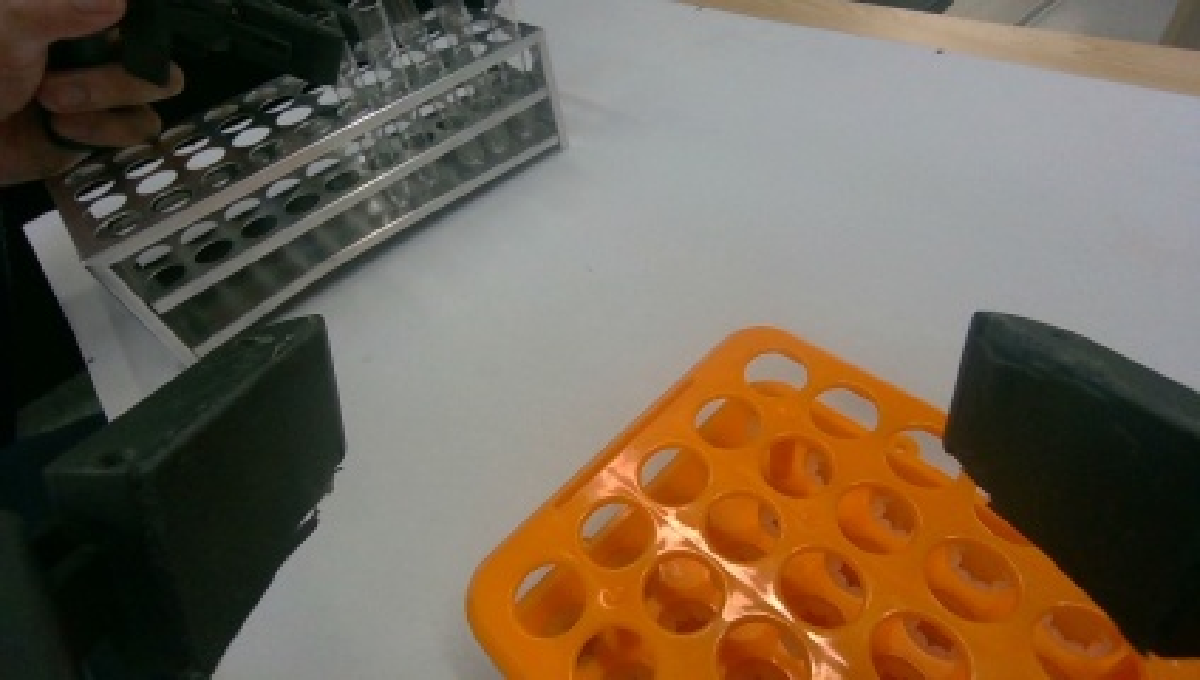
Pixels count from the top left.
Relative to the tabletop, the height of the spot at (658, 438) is 4.8 centimetres.
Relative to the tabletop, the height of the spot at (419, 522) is 0.0 centimetres.
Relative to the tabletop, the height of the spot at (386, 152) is 4.5 centimetres.
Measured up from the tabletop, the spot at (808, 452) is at 4.5 centimetres.
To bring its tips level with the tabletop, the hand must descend 10.6 centimetres.
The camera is 19.4 centimetres above the tabletop.
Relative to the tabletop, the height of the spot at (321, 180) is 4.5 centimetres.
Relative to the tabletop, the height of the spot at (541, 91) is 4.0 centimetres.
